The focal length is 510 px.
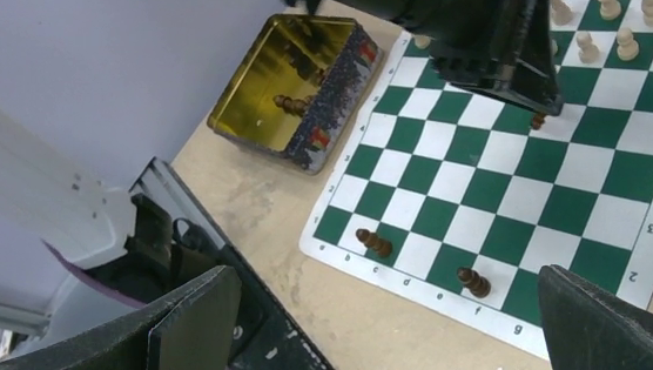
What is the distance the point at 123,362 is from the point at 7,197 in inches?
14.74

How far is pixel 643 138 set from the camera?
360 mm

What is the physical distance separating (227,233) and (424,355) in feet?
1.034

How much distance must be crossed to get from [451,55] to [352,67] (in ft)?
0.745

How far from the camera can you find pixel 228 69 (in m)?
0.815

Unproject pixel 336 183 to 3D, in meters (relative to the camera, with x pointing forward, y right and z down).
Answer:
(0.548, 0.012, -0.001)

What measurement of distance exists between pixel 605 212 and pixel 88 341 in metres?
0.360

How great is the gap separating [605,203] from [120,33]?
2.076ft

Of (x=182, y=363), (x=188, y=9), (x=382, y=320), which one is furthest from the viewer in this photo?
(x=188, y=9)

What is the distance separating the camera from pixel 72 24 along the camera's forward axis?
68.8cm

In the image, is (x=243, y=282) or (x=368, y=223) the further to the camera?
(x=243, y=282)

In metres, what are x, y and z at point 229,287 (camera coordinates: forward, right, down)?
(0.141, -0.026, 0.028)

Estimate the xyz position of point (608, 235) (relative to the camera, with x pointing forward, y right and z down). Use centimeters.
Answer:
(34.6, 20.5, 3.6)

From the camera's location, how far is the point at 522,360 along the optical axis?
34.8 cm

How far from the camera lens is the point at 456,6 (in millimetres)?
311

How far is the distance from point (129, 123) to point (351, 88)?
37.0cm

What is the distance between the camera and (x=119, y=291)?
488 millimetres

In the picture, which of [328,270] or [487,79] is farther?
[328,270]

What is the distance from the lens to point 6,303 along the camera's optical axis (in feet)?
2.554

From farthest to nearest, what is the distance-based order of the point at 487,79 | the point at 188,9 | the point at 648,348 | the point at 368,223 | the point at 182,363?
the point at 188,9, the point at 368,223, the point at 487,79, the point at 182,363, the point at 648,348

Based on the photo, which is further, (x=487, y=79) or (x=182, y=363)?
(x=487, y=79)

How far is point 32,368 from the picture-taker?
0.263 feet

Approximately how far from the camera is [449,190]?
1.484ft
